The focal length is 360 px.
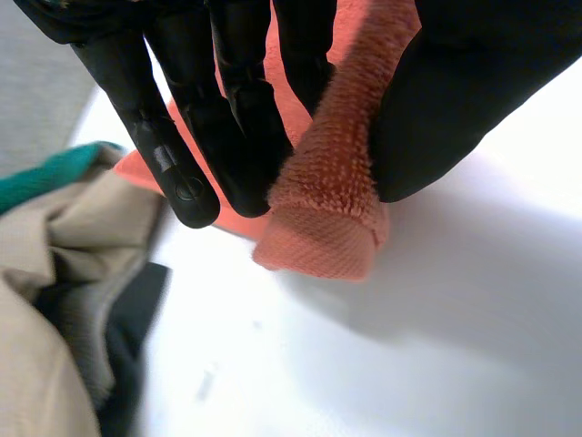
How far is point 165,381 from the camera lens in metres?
0.20

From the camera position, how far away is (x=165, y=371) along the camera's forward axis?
0.649ft

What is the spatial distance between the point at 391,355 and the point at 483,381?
33 mm

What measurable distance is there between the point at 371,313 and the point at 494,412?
0.06 metres

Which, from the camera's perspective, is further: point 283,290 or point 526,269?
point 283,290

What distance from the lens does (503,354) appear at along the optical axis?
126mm

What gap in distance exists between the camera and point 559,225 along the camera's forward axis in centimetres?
13.1

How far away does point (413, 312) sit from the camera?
0.477 ft

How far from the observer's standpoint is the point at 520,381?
12.1cm

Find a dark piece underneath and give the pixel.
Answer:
(127, 337)

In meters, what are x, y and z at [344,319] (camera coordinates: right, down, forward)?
(0.023, 0.044, 0.159)

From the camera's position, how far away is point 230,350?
18.4 cm

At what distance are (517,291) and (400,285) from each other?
43 millimetres

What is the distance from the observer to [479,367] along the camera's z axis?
0.421 ft

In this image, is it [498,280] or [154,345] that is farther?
[154,345]

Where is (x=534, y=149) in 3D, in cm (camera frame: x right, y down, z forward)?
(9.8, -2.9, 14.3)

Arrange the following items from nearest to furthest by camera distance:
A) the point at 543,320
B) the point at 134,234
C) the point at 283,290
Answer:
the point at 543,320 → the point at 283,290 → the point at 134,234

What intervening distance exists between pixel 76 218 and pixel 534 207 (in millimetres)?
242
